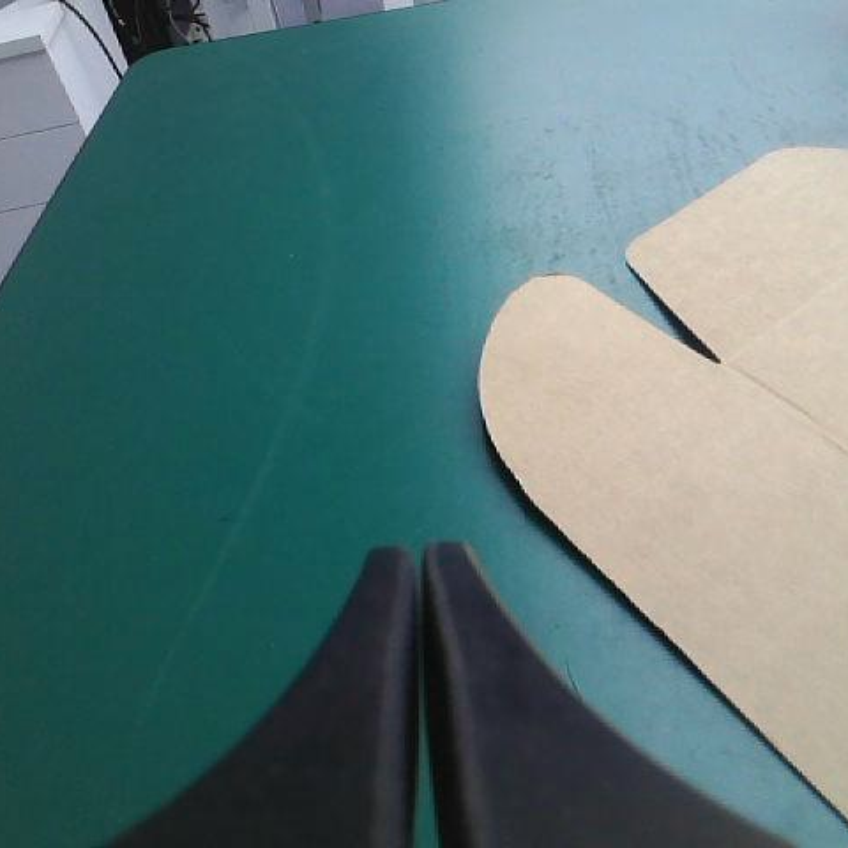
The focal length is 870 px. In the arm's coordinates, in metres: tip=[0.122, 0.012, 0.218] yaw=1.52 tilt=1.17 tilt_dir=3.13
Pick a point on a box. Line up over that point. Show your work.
Box: at (679, 460)
Going straight down, the gripper lands: below the picture
Error right in the picture ≈ 0.087 m
Error up in the picture ≈ 0.148 m
Picture right, in the arm's axes = (cos(yaw), sin(yaw)) = (cos(1.52), sin(1.52)) = (0.051, 0.999)
Picture up, in the arm's axes = (-sin(yaw), cos(yaw)) = (-0.999, 0.051)
Move = error right * picture right + error up * picture up = 0.087 * (0.051, 0.999) + 0.148 * (-0.999, 0.051) = (-0.143, 0.094) m
Target = tip + move = (0.122, 0.012) + (-0.143, 0.094) = (-0.021, 0.106) m
Distance to move = sqrt((-0.143)^2 + 0.094^2) = 0.171 m
Already lined up (within 0.02 m)? 0.171 >= 0.02, so no
